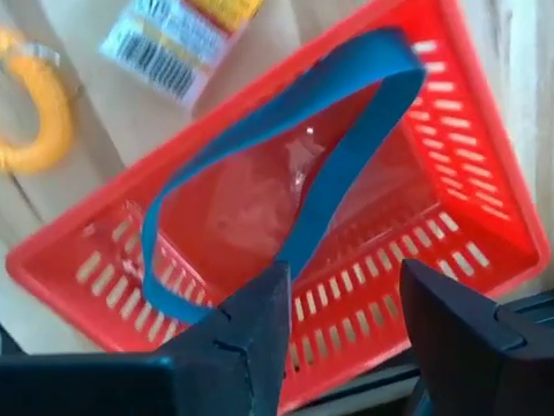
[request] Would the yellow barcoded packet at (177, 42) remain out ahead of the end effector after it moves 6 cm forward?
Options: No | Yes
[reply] No
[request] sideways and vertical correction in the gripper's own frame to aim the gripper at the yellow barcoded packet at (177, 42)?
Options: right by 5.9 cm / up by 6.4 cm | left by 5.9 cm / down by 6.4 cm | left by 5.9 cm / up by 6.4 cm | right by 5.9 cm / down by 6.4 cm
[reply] left by 5.9 cm / up by 6.4 cm
